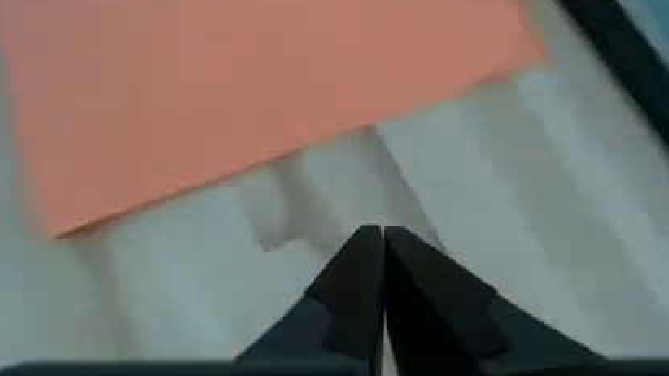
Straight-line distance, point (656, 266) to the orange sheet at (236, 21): twenty-eight centimetres.
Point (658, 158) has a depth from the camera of thirty centimetres.
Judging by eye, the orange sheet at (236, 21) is thirty-two centimetres from the camera.
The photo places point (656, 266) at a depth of twenty-eight centimetres.
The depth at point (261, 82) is thirty-one centimetres.
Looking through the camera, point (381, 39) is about thirty-two centimetres away.
